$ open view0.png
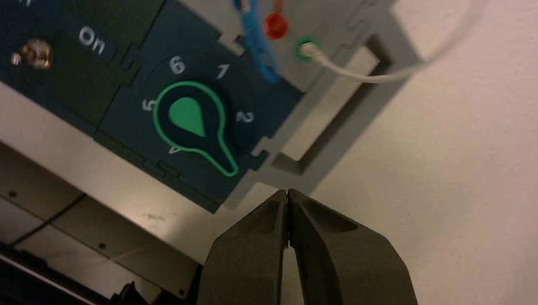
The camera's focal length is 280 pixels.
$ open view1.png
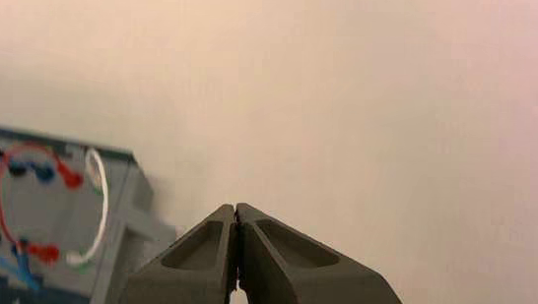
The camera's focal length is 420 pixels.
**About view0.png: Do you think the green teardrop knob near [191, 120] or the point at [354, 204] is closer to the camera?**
green teardrop knob near [191, 120]

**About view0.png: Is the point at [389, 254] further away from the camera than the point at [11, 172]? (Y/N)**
N

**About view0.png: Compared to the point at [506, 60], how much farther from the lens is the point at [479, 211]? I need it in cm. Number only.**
5.2

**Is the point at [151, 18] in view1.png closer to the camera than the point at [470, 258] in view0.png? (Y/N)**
N

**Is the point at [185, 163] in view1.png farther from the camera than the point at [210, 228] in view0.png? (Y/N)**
Y

